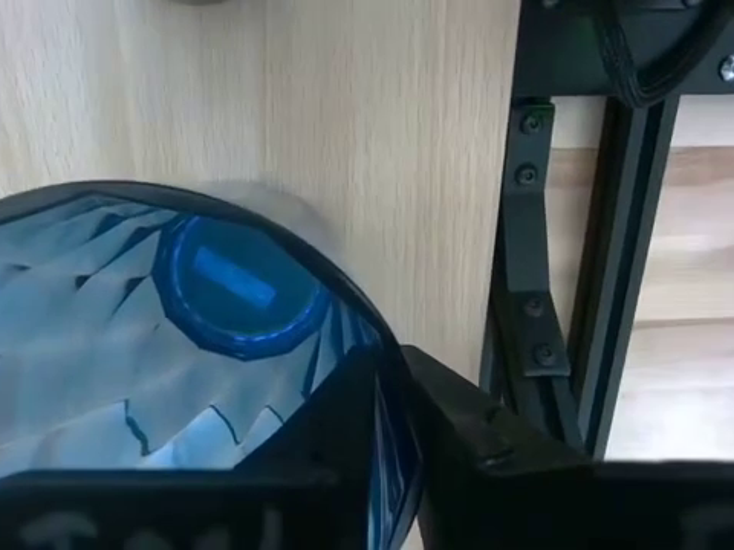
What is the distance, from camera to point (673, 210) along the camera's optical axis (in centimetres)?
24.9

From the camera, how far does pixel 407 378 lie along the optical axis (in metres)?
0.09

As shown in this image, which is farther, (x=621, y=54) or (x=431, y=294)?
(x=431, y=294)

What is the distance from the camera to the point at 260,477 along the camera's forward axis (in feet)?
0.11

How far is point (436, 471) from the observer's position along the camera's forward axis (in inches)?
3.40

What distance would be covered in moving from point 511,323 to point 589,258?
0.07 meters

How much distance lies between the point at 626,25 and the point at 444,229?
0.325 ft

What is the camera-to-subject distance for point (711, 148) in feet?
0.79

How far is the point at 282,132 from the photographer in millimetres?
171

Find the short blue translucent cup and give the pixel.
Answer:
[118, 367]

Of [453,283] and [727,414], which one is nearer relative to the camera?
[453,283]

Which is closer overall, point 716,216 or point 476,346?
point 476,346

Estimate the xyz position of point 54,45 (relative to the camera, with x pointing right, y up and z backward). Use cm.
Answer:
(-10.1, 7.4, -15.2)

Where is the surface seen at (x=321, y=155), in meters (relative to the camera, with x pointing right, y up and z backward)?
(-0.016, 0.043, -0.176)

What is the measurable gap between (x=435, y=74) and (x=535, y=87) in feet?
0.15

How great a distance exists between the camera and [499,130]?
0.18 metres

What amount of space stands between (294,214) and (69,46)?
0.09m

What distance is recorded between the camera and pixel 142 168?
16.9 centimetres
